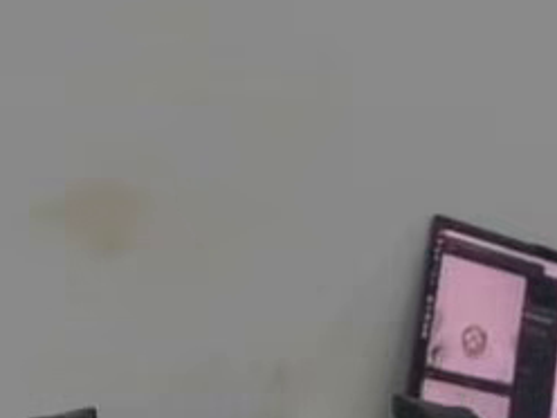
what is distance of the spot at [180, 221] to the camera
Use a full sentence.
Measured from the camera, the spot at [180, 221] is 69.9 cm away.
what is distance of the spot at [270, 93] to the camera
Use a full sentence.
Measured from the camera, the spot at [270, 93] is 73.8 cm away.
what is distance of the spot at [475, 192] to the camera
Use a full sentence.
Measured from the camera, the spot at [475, 192] is 82.4 cm away.
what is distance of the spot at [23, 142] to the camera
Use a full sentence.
Measured from the camera, the spot at [23, 142] is 64.6 cm away.
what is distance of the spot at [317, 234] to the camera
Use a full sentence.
Measured from the camera, the spot at [317, 234] is 75.2 cm away.
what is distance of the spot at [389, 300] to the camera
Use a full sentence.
Measured from the camera, the spot at [389, 300] is 78.2 cm away.
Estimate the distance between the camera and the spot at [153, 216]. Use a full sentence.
The distance between the lens and the spot at [153, 216] is 68.9 cm.
